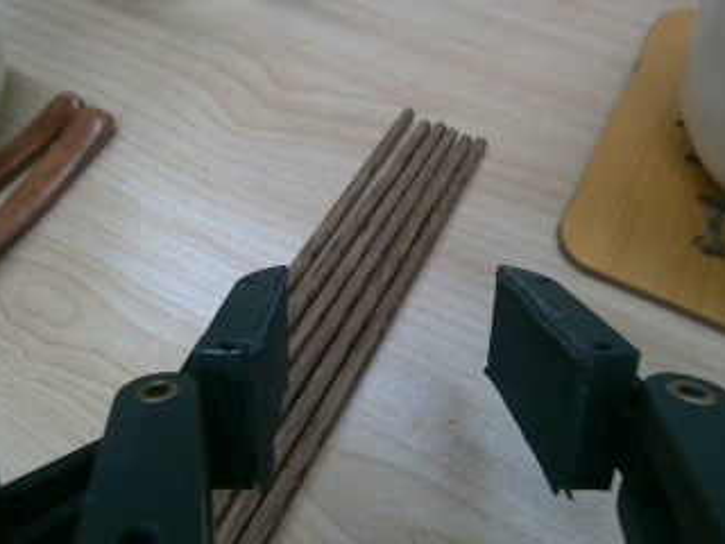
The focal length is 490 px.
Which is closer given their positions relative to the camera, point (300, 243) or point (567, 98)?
point (300, 243)

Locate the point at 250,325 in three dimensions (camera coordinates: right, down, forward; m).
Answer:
(-0.018, 0.008, 0.078)

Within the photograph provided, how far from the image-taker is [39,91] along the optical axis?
0.678ft

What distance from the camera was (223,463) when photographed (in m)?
0.07

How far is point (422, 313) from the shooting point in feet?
0.50

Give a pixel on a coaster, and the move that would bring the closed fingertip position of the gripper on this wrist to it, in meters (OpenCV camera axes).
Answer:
[649, 214], offset (0.087, -0.025, 0.049)

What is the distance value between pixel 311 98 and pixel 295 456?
13.7cm

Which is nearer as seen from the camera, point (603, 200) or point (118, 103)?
point (603, 200)

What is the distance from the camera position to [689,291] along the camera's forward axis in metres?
0.15

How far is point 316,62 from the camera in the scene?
208 millimetres

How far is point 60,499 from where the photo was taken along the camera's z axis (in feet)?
0.20

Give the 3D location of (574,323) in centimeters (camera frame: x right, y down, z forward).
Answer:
(3.4, 0.8, 7.9)

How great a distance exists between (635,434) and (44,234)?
0.19 metres

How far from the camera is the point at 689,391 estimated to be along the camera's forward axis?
0.07m

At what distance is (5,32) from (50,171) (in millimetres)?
107

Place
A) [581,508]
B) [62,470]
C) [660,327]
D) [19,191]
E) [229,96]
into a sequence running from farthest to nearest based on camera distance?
1. [229,96]
2. [19,191]
3. [660,327]
4. [581,508]
5. [62,470]

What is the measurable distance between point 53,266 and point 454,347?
13.7 centimetres

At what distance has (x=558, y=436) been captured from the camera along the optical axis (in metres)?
0.08
